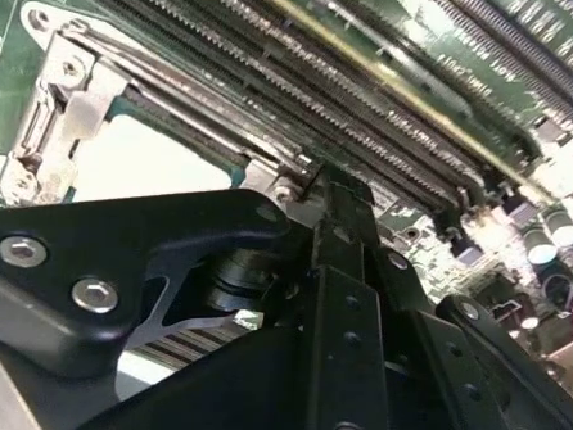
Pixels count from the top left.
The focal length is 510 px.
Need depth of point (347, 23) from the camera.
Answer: 0.129 metres.
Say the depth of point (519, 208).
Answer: 0.139 metres.
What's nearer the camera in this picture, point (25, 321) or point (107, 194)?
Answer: Point (25, 321).
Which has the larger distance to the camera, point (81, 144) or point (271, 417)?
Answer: Point (81, 144).
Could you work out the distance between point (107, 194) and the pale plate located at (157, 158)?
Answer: 0.023 metres.
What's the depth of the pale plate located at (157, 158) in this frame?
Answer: 0.152 metres.
